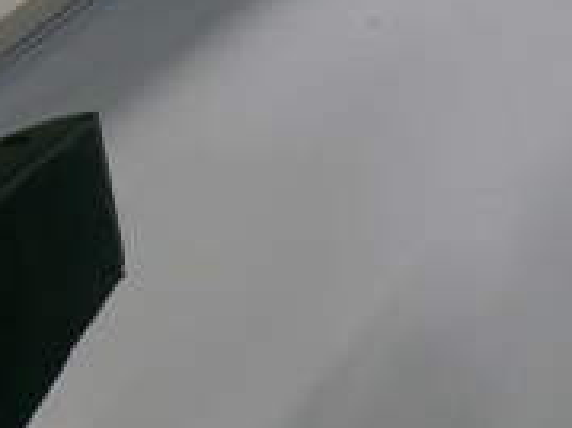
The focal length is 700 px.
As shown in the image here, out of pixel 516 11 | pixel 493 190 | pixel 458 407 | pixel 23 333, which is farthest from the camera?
pixel 516 11

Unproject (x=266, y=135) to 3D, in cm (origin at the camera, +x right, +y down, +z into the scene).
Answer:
(-0.4, -2.1, 18.4)

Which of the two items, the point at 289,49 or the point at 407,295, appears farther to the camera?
the point at 289,49

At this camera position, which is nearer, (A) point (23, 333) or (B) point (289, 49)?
(A) point (23, 333)

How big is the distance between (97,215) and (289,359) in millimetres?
69

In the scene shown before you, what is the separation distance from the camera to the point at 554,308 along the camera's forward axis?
14.5cm

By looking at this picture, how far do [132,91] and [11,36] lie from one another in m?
0.040

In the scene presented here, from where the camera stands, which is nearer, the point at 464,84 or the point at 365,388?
the point at 365,388

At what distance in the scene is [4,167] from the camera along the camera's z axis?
3.31 inches

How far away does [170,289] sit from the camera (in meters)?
0.168

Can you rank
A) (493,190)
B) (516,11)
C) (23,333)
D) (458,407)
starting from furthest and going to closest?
(516,11) → (493,190) → (458,407) → (23,333)

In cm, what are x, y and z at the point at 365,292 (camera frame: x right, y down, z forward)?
(1.8, 1.8, 15.7)

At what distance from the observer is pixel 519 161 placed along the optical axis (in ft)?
0.538

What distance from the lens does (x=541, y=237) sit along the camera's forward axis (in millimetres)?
154

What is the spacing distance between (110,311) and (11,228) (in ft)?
0.303

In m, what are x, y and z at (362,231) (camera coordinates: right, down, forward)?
(0.019, 0.004, 0.164)

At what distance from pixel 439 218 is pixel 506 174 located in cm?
2.0

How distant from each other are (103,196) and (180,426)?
0.070m

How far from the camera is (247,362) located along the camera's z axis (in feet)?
0.511

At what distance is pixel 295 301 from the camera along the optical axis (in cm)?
16.0

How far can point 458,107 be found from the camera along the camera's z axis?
0.175m

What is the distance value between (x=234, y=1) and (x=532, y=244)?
116mm

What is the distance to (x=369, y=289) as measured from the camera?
15.7cm
